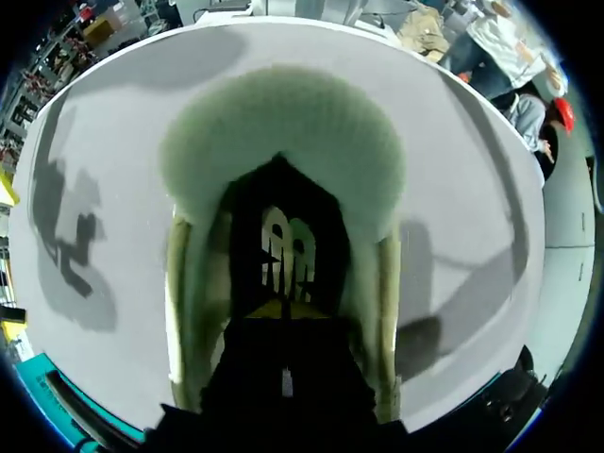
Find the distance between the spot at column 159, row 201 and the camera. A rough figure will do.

approx. 5 in

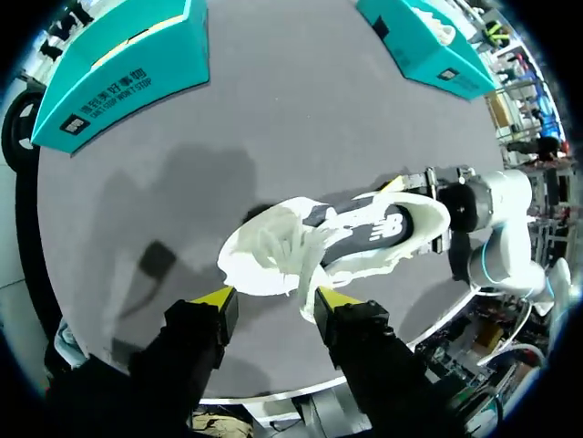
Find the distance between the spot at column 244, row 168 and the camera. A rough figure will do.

approx. 10 in

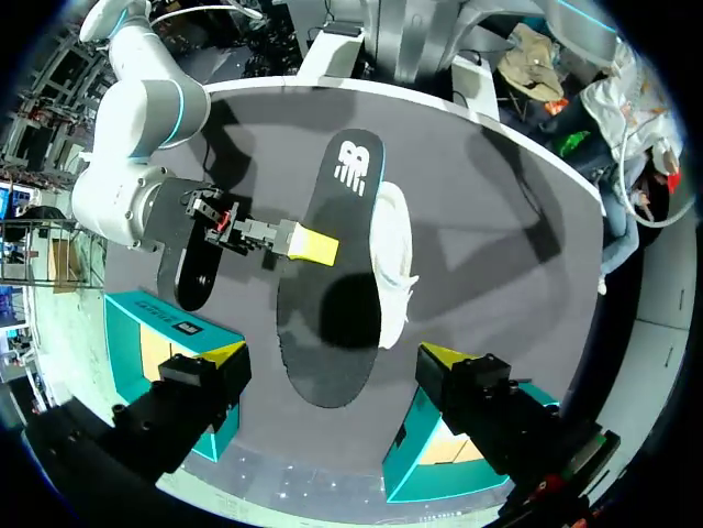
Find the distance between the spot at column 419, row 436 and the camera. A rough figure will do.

approx. 13 in

